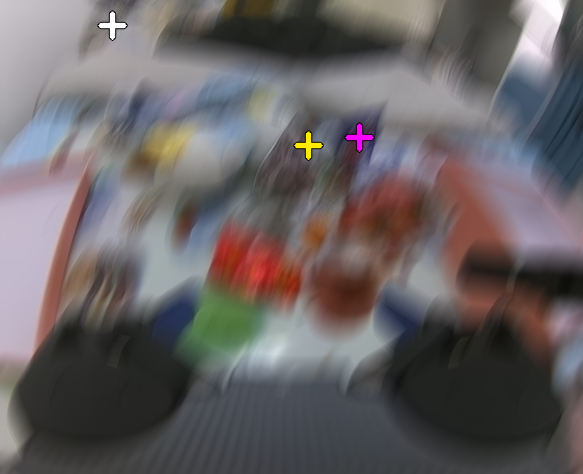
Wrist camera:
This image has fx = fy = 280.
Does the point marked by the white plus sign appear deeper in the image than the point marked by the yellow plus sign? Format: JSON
{"answer": true}
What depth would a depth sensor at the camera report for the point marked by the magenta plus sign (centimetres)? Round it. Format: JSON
{"answer_cm": 41}
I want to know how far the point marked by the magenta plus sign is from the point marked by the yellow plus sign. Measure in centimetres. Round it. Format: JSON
{"answer_cm": 12}
